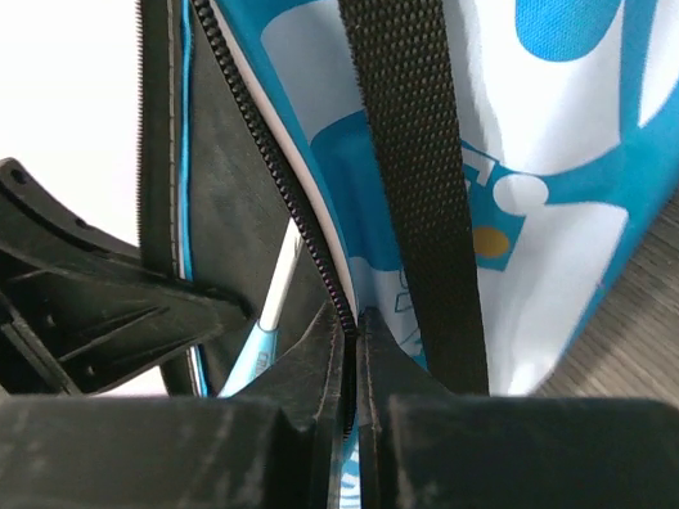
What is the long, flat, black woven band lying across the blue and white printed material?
A webbing strap.

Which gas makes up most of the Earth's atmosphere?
Nitrogen.

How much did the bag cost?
The photo cannot show that.

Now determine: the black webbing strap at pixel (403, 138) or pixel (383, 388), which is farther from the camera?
The black webbing strap at pixel (403, 138) is further.

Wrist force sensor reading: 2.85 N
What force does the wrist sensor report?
2.85 N.

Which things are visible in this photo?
A patterned bag with a zipper and a strap, a slim white and blue object, black gripper parts and a grey-brown surface are visible.

